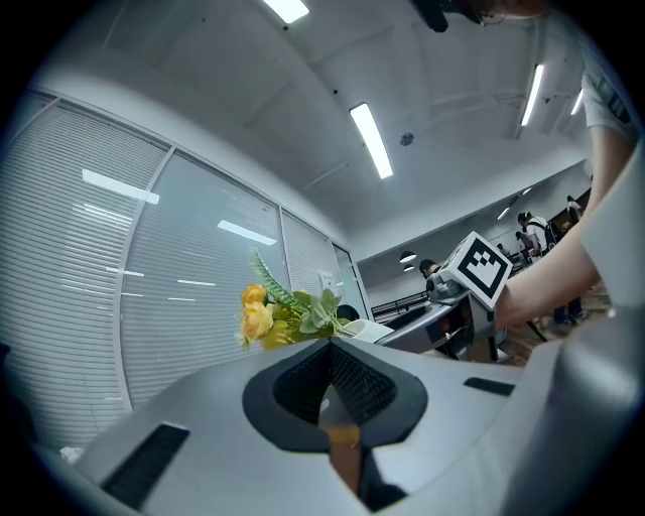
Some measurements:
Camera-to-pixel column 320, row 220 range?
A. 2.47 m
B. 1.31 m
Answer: A.
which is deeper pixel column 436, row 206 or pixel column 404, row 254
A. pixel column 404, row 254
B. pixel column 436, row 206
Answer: A.
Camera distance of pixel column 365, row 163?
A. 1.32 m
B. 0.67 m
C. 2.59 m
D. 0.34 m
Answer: C.
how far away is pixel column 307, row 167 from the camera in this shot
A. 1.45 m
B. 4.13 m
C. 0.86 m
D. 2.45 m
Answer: D.
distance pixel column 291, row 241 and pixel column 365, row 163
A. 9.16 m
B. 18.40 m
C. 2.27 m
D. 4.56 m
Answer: C.
